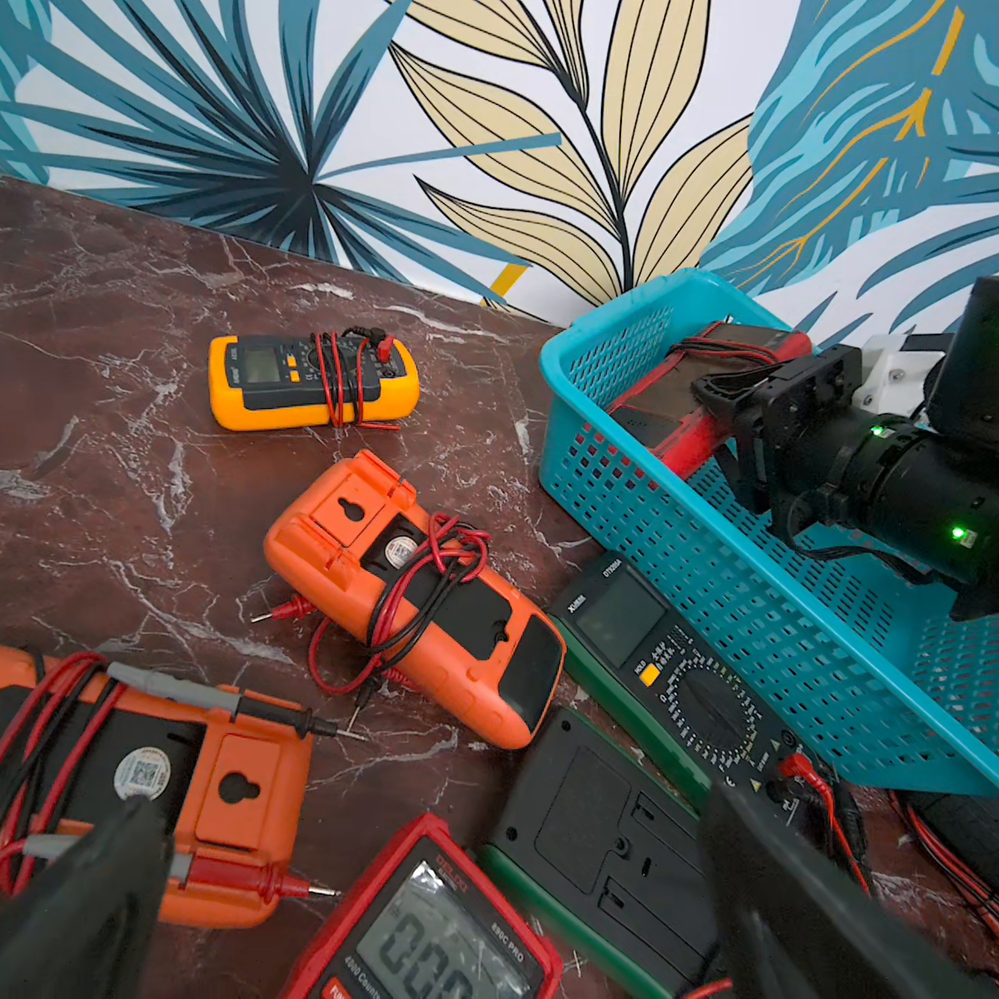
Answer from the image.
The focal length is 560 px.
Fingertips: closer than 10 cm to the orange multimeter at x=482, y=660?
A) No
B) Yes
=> A) No
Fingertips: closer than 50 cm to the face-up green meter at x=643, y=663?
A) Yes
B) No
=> A) Yes
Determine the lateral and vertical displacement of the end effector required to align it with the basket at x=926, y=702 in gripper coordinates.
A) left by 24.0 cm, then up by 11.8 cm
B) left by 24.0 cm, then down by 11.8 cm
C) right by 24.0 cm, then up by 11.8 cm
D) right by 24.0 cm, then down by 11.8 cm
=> D) right by 24.0 cm, then down by 11.8 cm
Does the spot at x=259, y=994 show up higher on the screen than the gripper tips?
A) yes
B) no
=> B) no
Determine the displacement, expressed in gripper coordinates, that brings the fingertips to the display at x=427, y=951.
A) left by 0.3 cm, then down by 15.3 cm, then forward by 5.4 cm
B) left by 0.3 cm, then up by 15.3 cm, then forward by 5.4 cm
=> A) left by 0.3 cm, then down by 15.3 cm, then forward by 5.4 cm
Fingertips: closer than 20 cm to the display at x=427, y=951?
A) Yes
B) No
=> A) Yes
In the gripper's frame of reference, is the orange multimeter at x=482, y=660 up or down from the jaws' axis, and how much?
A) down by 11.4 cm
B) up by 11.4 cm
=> A) down by 11.4 cm
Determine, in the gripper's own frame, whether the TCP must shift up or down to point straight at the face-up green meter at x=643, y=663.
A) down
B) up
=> A) down
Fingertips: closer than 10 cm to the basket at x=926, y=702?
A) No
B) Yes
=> A) No
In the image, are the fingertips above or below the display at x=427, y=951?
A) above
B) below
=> A) above
